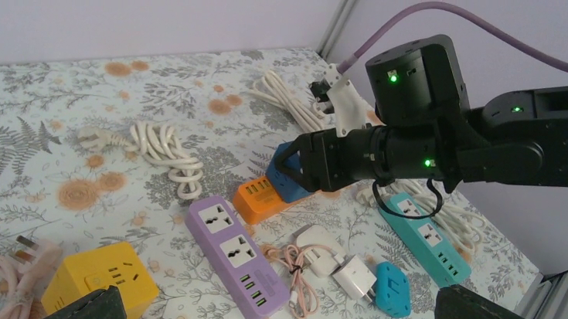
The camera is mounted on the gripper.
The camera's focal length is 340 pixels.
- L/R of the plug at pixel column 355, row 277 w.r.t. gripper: right
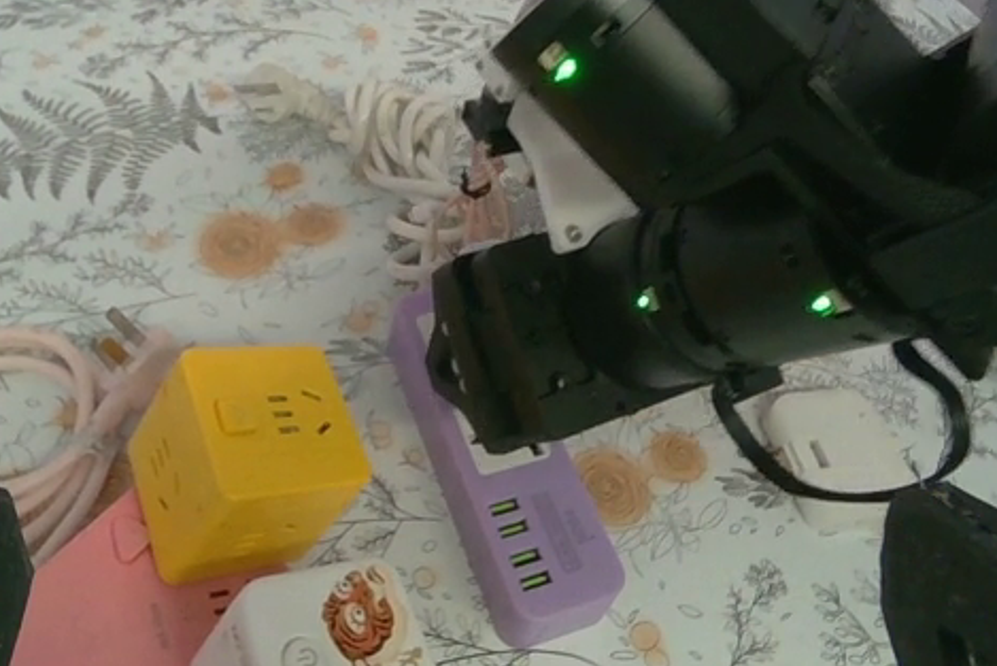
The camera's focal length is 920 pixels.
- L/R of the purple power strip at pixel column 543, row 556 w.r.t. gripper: right
